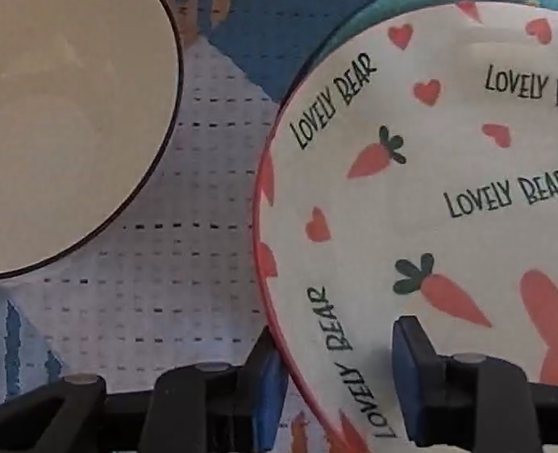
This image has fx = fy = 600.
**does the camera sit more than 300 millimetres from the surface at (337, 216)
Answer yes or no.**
no

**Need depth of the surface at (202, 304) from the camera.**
207 millimetres

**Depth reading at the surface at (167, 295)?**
207 millimetres

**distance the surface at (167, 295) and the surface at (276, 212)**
64 millimetres

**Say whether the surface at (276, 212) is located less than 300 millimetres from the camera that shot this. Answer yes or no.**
yes

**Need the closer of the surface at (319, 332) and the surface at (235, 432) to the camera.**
the surface at (235, 432)

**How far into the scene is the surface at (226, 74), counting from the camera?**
233 millimetres

